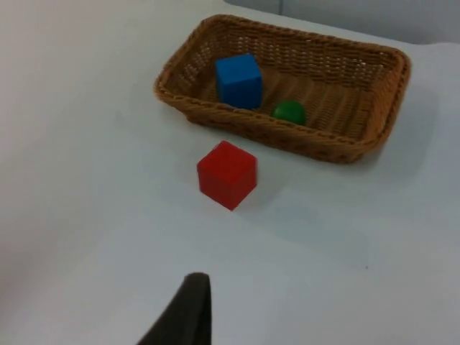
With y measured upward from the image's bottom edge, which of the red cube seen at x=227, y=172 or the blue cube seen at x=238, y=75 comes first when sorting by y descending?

the blue cube

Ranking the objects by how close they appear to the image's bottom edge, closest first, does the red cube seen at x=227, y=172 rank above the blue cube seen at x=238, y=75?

yes

